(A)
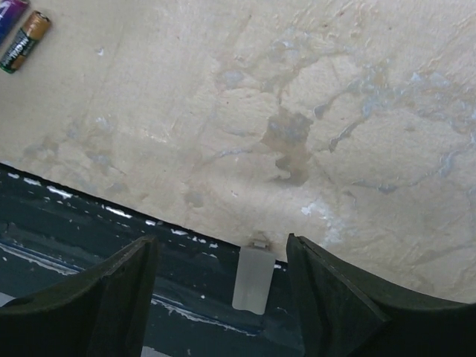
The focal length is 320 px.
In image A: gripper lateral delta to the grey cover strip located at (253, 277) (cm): 2.1 right
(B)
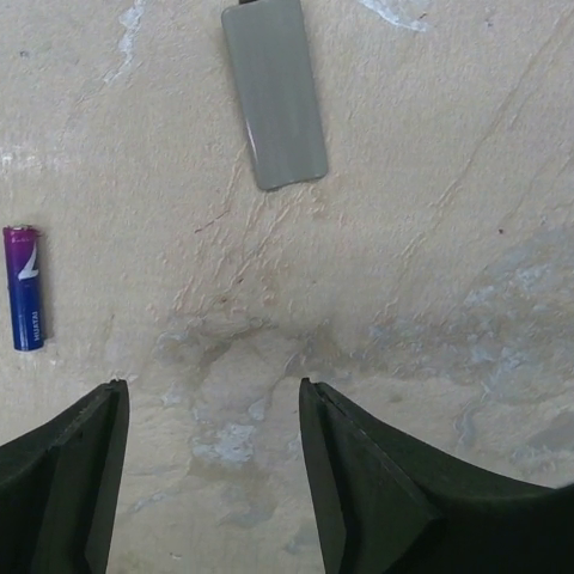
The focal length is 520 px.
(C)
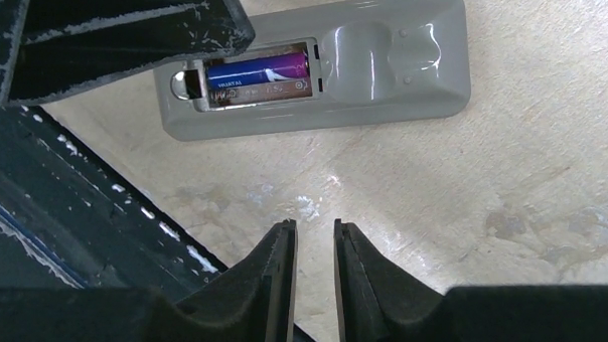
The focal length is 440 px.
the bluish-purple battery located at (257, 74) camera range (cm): 17.6
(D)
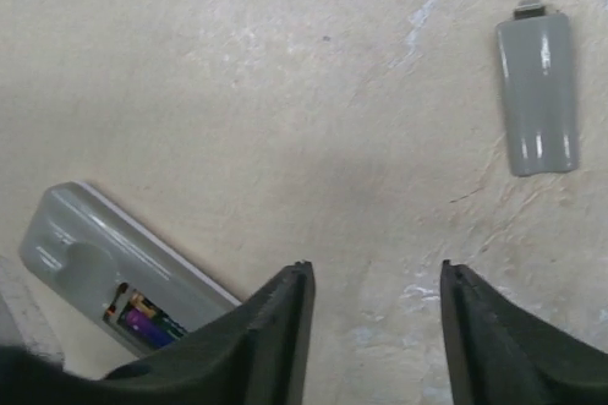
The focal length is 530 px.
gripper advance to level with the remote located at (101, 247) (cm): 4.8
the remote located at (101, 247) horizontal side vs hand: left
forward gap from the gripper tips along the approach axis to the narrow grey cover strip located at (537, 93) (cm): 6.6
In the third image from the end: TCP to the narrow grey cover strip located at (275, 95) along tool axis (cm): 7.3
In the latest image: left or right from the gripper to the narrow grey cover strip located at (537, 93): right
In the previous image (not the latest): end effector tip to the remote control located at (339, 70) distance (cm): 5.9
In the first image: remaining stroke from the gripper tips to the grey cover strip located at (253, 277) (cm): 2.2
